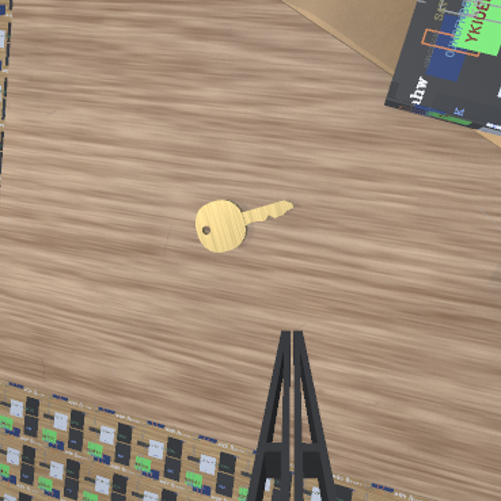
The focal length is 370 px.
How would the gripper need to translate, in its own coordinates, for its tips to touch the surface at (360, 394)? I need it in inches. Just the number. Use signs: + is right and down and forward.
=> 1.2, 2.7, 1.3
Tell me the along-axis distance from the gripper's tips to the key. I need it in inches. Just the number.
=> 2.7
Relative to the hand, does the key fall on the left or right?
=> left
